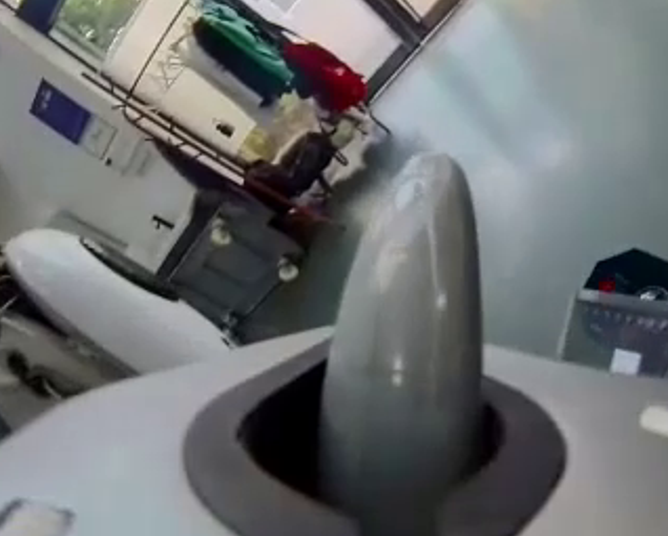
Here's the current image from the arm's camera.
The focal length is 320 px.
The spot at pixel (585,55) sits 3 feet from the camera.
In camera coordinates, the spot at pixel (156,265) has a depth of 7 feet.
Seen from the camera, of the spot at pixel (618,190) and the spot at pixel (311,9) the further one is the spot at pixel (311,9).
